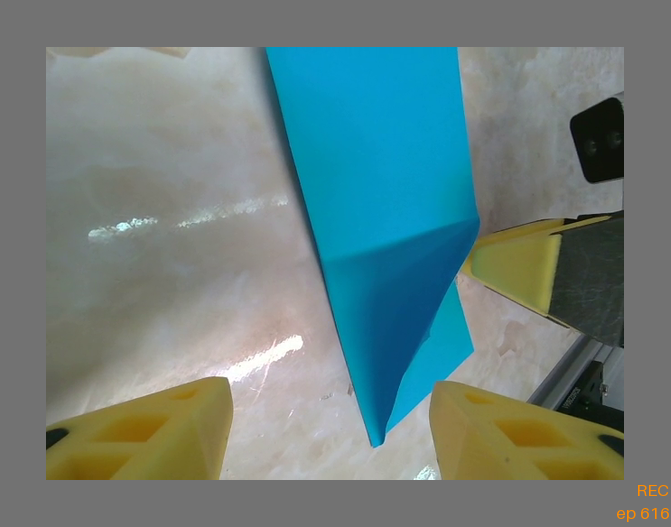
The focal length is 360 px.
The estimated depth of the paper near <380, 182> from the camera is 6 inches.
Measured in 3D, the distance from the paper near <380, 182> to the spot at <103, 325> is 5 inches.
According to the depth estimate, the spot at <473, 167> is 9 inches from the camera.
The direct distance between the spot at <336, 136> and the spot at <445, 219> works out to 3 inches.
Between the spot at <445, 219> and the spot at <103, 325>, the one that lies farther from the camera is the spot at <445, 219>.
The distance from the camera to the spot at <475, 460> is 3 inches.
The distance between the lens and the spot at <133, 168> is 4 inches.
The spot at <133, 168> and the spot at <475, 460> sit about 5 inches from each other.
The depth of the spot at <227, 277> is 5 inches.
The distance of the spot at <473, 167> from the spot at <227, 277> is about 7 inches.
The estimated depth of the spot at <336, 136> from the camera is 6 inches.
